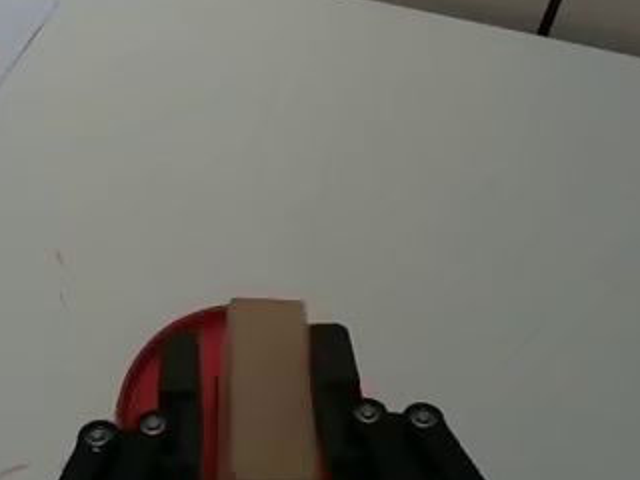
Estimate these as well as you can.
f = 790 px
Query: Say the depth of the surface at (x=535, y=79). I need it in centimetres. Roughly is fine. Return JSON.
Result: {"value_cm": 30}
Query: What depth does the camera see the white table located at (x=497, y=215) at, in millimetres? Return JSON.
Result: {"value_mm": 268}
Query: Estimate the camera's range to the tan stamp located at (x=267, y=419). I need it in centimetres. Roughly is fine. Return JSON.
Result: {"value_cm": 16}
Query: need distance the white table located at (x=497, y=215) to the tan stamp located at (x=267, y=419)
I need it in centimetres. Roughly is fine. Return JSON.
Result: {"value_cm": 14}
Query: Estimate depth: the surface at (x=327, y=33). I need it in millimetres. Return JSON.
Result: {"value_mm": 305}
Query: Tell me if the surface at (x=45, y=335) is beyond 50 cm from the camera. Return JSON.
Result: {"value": false}
